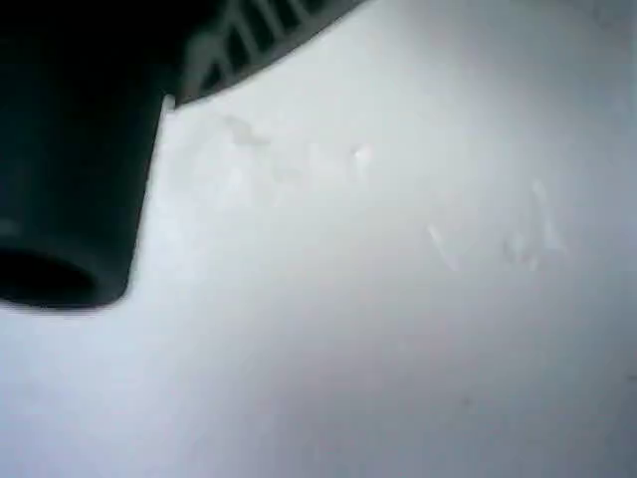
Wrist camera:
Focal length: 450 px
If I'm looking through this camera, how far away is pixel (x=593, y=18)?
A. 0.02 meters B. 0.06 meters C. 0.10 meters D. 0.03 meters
C. 0.10 meters
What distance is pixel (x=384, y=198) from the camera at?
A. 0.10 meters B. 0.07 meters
A. 0.10 meters
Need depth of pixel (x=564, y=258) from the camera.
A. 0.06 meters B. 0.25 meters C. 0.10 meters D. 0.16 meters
C. 0.10 meters
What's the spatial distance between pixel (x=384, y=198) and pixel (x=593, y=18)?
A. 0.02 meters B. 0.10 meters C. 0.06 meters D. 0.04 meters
C. 0.06 meters
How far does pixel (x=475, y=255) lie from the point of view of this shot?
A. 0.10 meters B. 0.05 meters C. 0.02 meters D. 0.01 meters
A. 0.10 meters
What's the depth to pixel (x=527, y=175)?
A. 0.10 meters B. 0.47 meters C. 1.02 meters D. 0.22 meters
A. 0.10 meters
